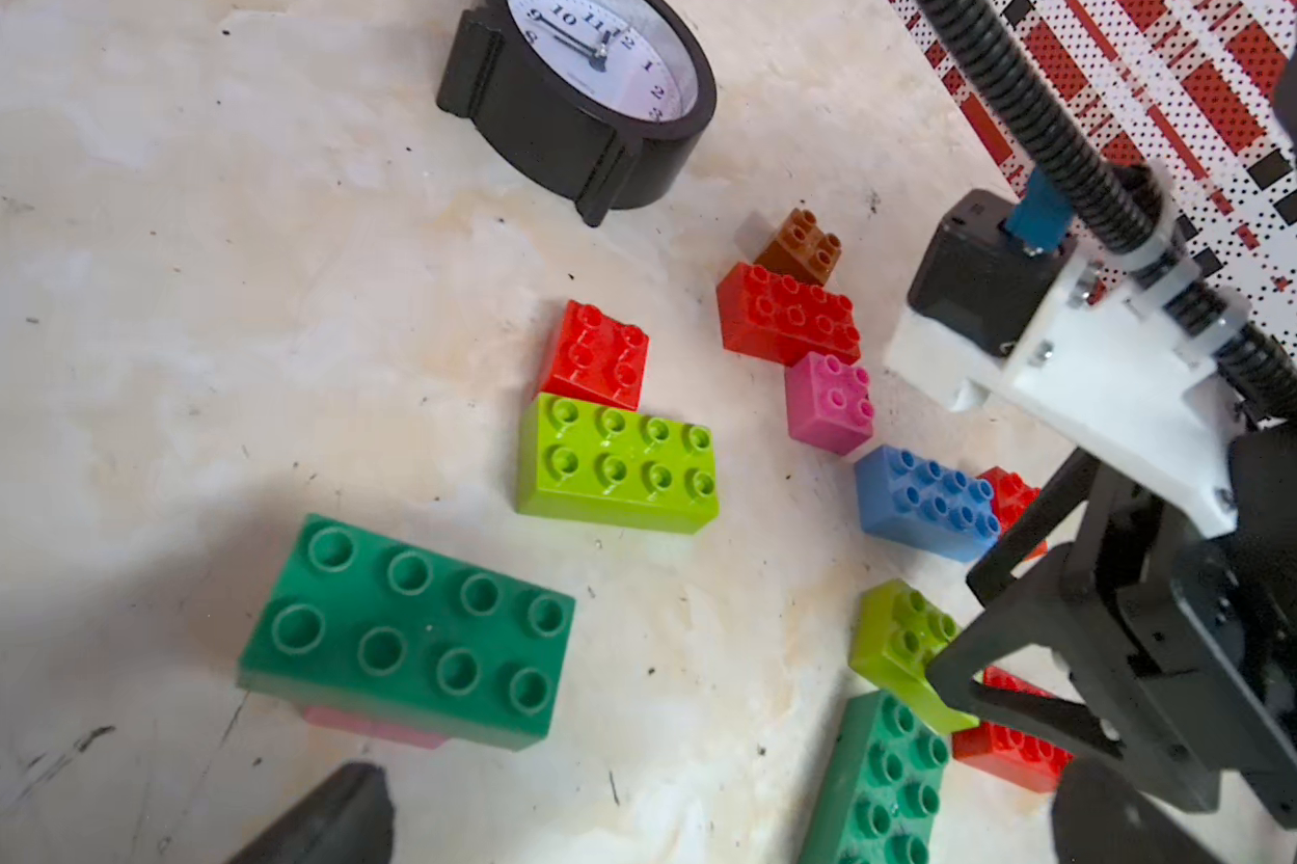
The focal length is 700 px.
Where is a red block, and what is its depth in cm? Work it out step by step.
Position in the image: (786, 319)
Endpoints: (718, 302), (859, 337)
Apparent size = √((859 − 718)² + (337 − 302)²) = 145 px
Physical size ≈ 6.5 cm
Distance = focal length × physical size ÷ apparent size = 700 × 6.5 ÷ 145 = 31.4 cm
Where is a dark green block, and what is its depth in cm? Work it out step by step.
Position in the image: (406, 635)
Endpoints: (271, 598), (558, 683)
Apparent size = √((558 − 271)² + (683 − 598)²) = 299 px
Physical size ≈ 6.1 cm
Distance = focal length × physical size ÷ apparent size = 700 × 6.1 ÷ 299 = 14.3 cm
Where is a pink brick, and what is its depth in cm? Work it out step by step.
Position in the image: (828, 401)
Endpoints: (828, 355), (832, 451)
Apparent size = √((832 − 828)² + (451 − 355)²) = 96 px
Physical size ≈ 3.9 cm
Distance = focal length × physical size ÷ apparent size = 700 × 3.9 ÷ 96 = 28.4 cm
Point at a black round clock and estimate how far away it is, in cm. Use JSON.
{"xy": [586, 133], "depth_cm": 26.7}
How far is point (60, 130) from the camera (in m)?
0.197
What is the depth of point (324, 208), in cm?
23.0
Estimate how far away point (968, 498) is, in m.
0.315
